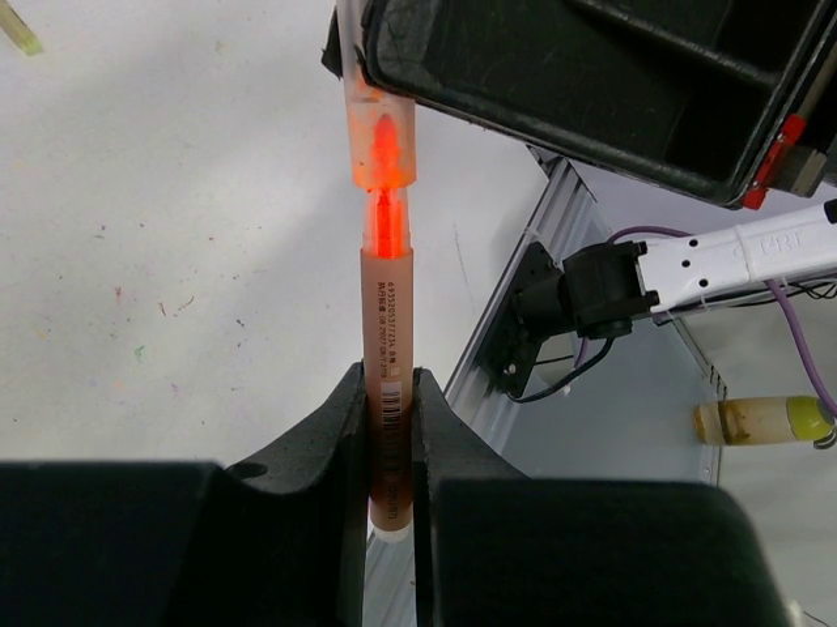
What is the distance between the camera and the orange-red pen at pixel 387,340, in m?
Approximately 0.11 meters
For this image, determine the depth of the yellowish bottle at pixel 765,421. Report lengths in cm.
Approximately 77 centimeters
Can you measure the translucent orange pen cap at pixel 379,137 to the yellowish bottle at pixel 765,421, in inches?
Approximately 35 inches
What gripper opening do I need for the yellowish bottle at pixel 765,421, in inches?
Approximately 3 inches
